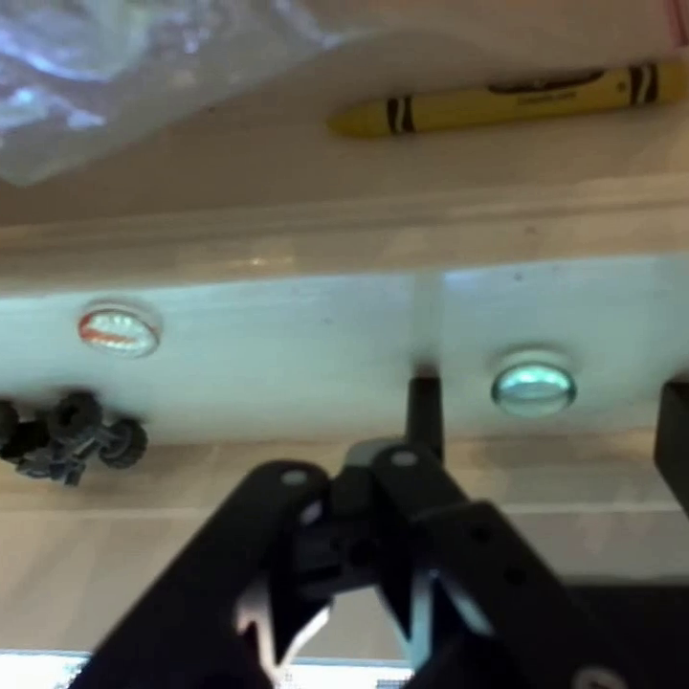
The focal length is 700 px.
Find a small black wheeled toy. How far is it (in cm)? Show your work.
Position in the image: (59, 438)
Endpoints: (52, 405), (61, 482)
Size in pixels = √((61 - 52)² + (482 - 405)²) = 78 px
Real size ≈ 2.1 cm
Distance = focal length · real size / size in pixels = 700 · 2.1 / 78 = 18.8 cm
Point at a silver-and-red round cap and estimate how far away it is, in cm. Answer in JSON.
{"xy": [120, 331], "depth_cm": 14.6}
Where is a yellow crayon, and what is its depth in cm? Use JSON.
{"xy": [511, 100], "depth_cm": 17.4}
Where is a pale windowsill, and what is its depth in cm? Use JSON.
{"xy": [300, 359], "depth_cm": 15.7}
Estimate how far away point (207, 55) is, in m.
0.088
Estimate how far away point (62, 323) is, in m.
0.148
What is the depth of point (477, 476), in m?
0.191
